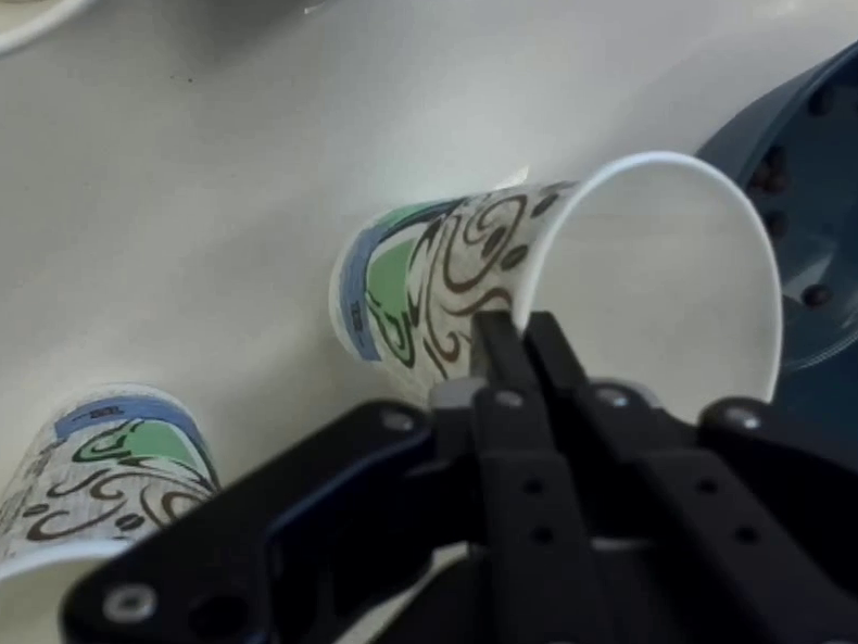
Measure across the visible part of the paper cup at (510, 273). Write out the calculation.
Physical size ≈ 13.5 cm
Opposite edges: (338, 260), (779, 295)
Size in the image = √((779 - 338)² + (295 - 260)²) = 442 px
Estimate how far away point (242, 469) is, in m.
0.297
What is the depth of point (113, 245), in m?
0.261
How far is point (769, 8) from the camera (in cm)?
29.3
